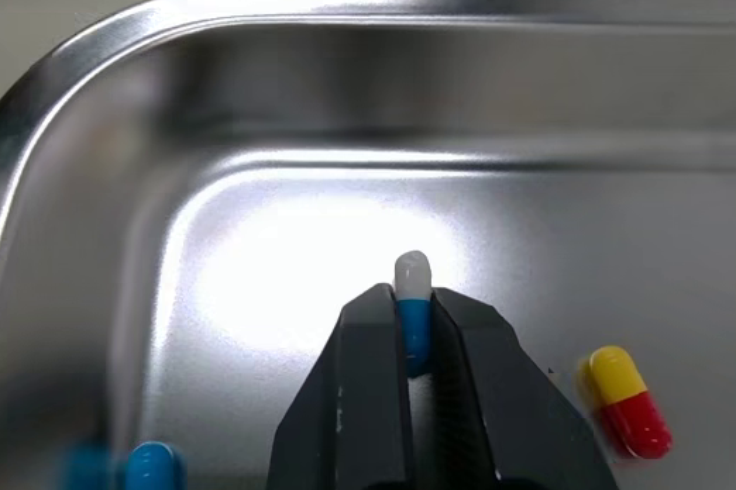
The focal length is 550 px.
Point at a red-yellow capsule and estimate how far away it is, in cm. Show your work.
Pixel: (629, 411)
Opposite edges: (598, 351), (654, 458)
Apparent size = sqrt((654 - 598)^2 + (458 - 351)^2) = 121 px
Real size ≈ 2.1 cm
Distance from the camera = focal length * real size / apparent size = 550 * 2.1 / 121 = 9.5 cm
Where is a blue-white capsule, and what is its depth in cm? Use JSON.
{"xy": [413, 268], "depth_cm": 10.5}
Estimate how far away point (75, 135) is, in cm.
10.4
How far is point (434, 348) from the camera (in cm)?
9.5
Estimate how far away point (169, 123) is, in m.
0.114
